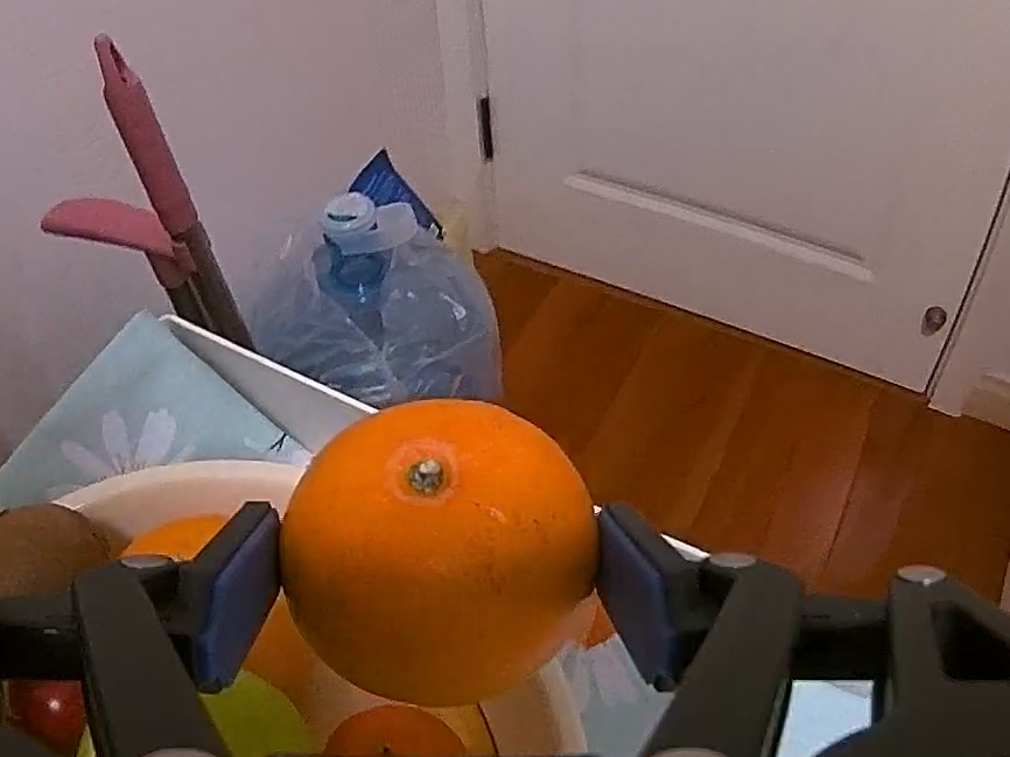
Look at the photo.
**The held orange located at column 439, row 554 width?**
4.8 cm

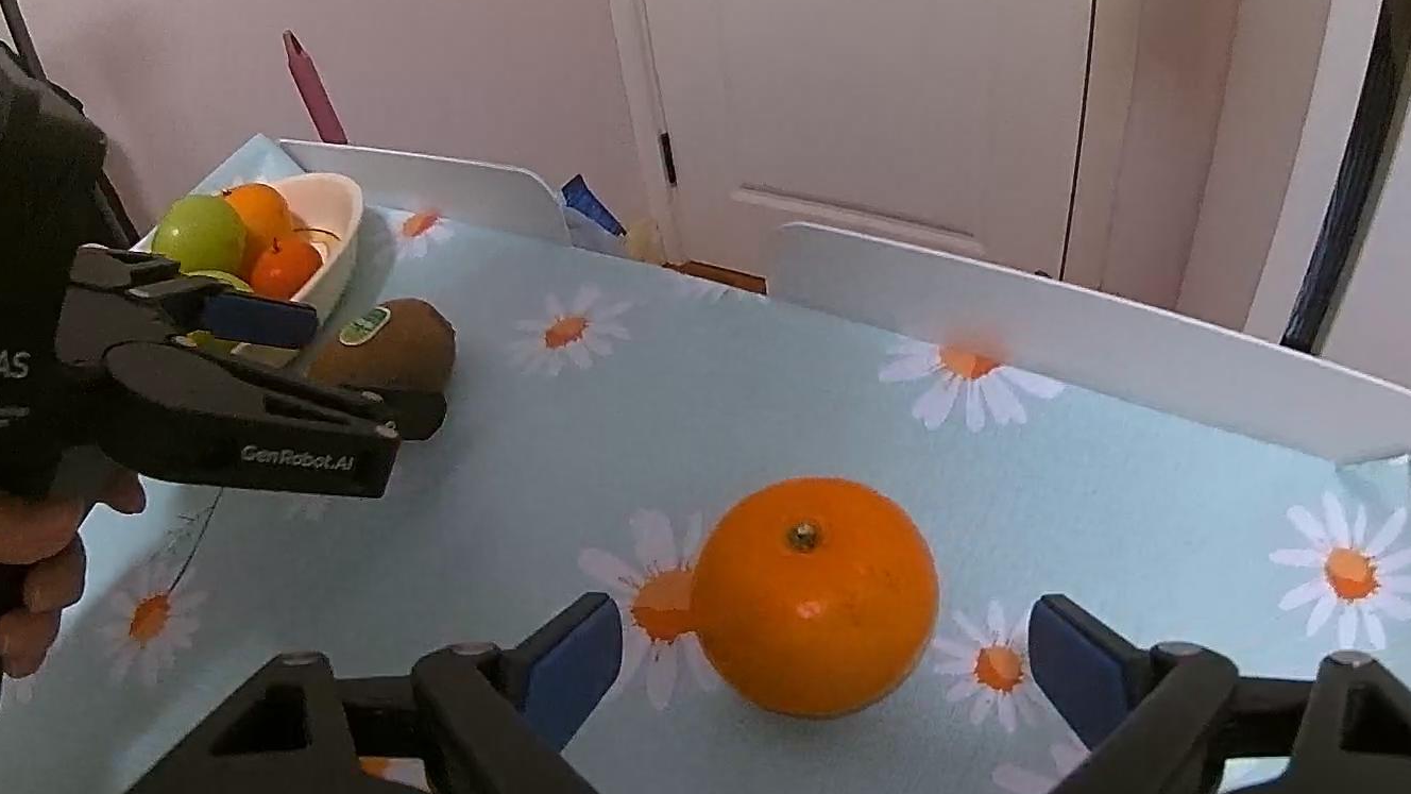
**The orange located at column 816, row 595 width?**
5.7 cm

